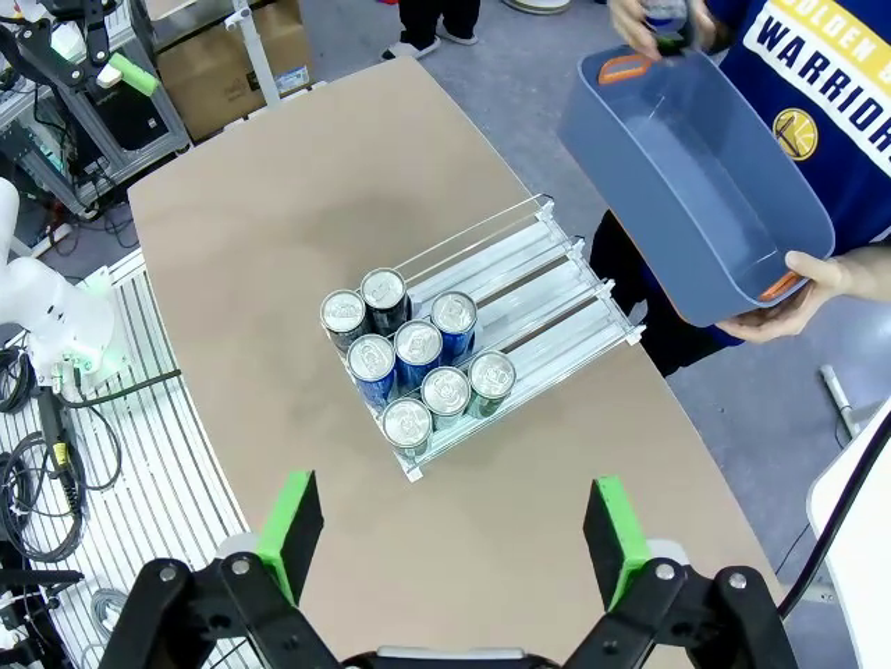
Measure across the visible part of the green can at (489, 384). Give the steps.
Real span ≈ 4.4 cm
Opposite edges: (470, 384), (512, 386)
Span in pixels = √((512 - 470)² + (386 - 384)²) = 42 px
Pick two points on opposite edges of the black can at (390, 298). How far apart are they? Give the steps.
Real span ≈ 4.7 cm
Opposite edges: (368, 307), (407, 293)
Span in pixels = √((407 - 368)² + (307 - 293)²) = 41 px
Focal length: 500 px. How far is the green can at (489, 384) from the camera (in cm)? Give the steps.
Distance = focal length × real span / span in pixels = 500 × 4.4 / 42 = 52.4 cm
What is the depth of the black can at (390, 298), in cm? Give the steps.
Distance = focal length × real span / span in pixels = 500 × 4.7 / 41 = 57.3 cm
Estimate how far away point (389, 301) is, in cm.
56.2
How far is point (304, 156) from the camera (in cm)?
77.6
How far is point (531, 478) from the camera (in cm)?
62.8
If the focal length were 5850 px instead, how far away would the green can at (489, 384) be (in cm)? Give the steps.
Distance = focal length × real span / span in pixels = 5850 × 4.4 / 42 = 612.9 cm
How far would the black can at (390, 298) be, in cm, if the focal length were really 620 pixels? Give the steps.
Distance = focal length × real span / span in pixels = 620 × 4.7 / 41 = 71.1 cm
